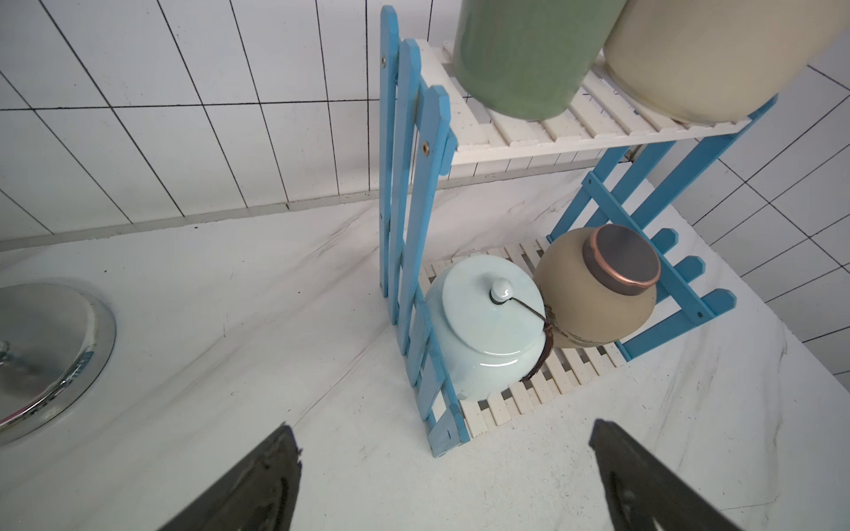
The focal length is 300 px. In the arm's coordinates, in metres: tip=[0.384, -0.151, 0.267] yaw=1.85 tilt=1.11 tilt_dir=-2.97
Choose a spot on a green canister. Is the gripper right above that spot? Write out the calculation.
Green canister: pixel (529, 45)
Going straight down, the gripper lands at: (385, 478)
Offset right in the image: about 0.031 m
Offset up in the image: about 0.146 m
Image right, in the arm's axes = (cos(yaw), sin(yaw)) = (cos(1.85), sin(1.85)) = (-0.276, 0.961)
Image up, in the arm's axes = (-sin(yaw), cos(yaw)) = (-0.961, -0.276)
Move = offset right * image right + offset up * image up = 0.031 * (-0.276, 0.961) + 0.146 * (-0.961, -0.276) = (-0.149, -0.011) m
Goal = tip + move = (0.384, -0.151) + (-0.149, -0.011) = (0.235, -0.162) m
Distance to move = sqrt((-0.149)^2 + (-0.011)^2) = 0.149 m
Lined up (within 0.02 m)? 0.149 >= 0.02, so no
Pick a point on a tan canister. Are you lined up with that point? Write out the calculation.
Tan canister: pixel (701, 58)
Going straight down, the gripper lands at: (385, 478)
Offset right in the image: about 0.134 m
Offset up in the image: about 0.169 m
Image right, in the arm's axes = (cos(yaw), sin(yaw)) = (cos(1.85), sin(1.85)) = (-0.276, 0.961)
Image up, in the arm's axes = (-sin(yaw), cos(yaw)) = (-0.961, -0.276)
Move = offset right * image right + offset up * image up = 0.134 * (-0.276, 0.961) + 0.169 * (-0.961, -0.276) = (-0.199, 0.082) m
Goal = tip + move = (0.384, -0.151) + (-0.199, 0.082) = (0.185, -0.069) m
Distance to move = sqrt((-0.199)^2 + 0.082^2) = 0.215 m
Lined up (within 0.02 m)? 0.215 >= 0.02, so no
